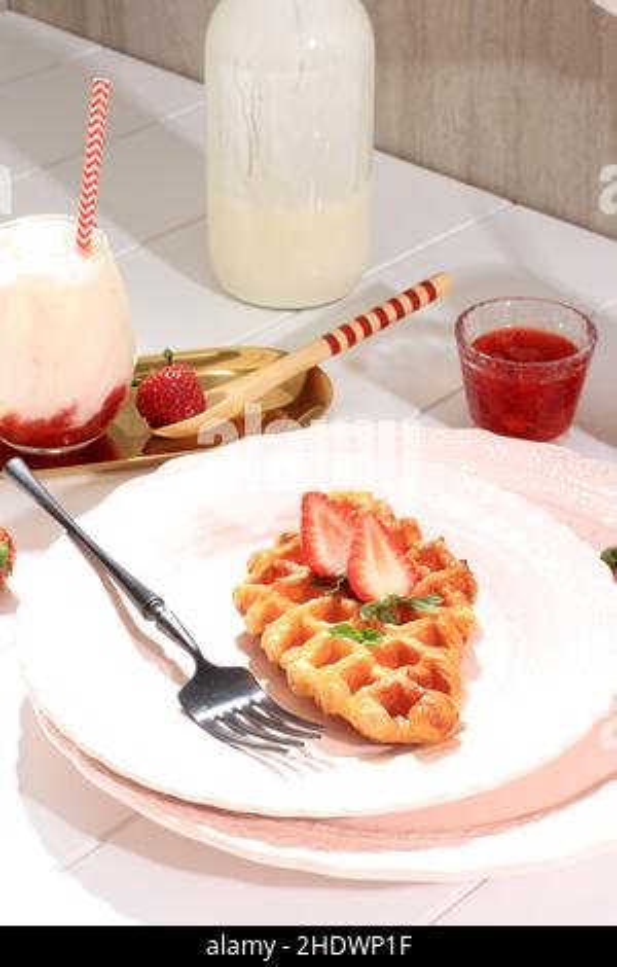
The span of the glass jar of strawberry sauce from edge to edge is 7 centimetres.
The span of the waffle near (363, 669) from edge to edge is 9 centimetres.
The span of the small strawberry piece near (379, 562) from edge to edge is 3 centimetres.
